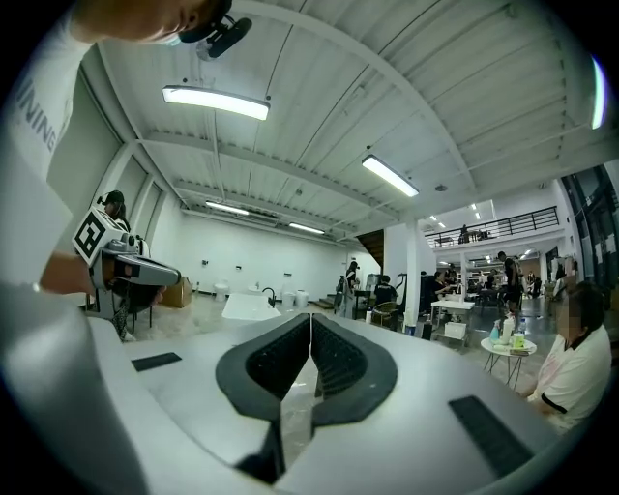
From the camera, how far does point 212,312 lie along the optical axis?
2745 millimetres

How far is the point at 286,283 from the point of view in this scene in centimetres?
515.7

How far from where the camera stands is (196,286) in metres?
3.92

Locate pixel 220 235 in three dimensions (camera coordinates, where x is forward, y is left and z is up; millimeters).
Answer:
(4462, 3062, 235)

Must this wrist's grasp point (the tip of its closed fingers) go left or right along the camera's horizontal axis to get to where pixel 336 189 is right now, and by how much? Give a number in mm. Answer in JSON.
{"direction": "right", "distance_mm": 470}

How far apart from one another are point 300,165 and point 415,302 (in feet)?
11.38

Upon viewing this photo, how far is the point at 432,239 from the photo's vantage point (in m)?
4.69

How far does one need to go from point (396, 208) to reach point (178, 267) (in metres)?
6.58

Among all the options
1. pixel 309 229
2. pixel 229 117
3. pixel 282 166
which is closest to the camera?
pixel 229 117

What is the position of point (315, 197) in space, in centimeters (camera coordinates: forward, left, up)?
(329.9, -10.7, 103.5)

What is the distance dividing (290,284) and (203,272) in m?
3.01

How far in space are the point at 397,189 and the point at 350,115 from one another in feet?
5.92

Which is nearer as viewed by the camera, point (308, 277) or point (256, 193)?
point (256, 193)

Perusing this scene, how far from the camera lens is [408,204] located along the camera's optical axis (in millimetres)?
2970

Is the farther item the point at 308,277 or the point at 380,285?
the point at 308,277

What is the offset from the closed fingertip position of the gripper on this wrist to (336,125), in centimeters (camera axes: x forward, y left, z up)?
(135.0, -30.3, 144.7)

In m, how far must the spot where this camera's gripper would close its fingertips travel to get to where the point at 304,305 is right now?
5.15

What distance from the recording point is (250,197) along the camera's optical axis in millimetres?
3545

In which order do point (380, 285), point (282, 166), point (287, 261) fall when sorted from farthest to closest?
point (287, 261), point (380, 285), point (282, 166)

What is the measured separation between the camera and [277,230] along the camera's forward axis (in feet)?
16.12

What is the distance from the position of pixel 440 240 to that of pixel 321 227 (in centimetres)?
448.1

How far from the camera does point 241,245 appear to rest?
4728 millimetres

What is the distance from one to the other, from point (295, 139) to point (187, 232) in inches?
182.39

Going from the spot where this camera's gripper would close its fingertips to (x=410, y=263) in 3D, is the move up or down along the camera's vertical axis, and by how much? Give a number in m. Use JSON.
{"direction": "down", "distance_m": 0.407}

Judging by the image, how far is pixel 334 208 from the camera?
374.2cm

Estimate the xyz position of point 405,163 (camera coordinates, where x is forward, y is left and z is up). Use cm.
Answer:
(184.2, -143.4, 119.3)

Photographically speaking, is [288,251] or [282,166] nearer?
[282,166]
